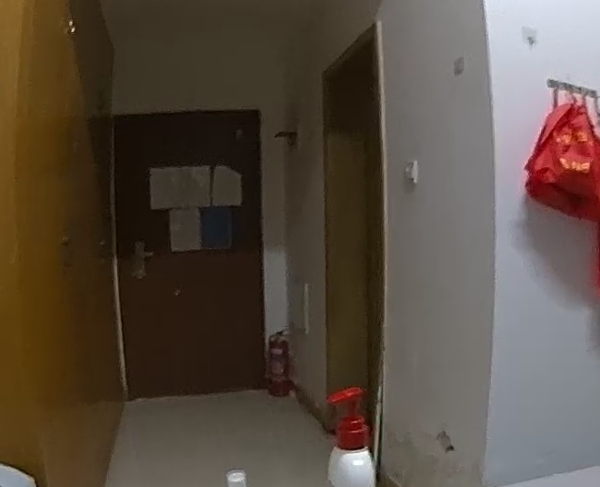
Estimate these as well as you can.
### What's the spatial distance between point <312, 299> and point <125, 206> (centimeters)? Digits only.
152.4

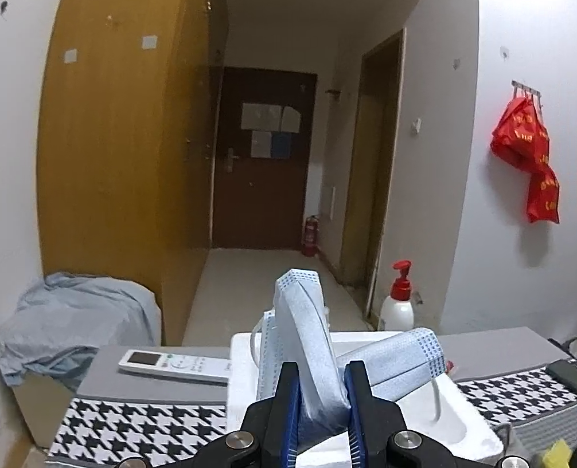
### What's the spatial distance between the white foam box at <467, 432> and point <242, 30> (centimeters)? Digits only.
420.7

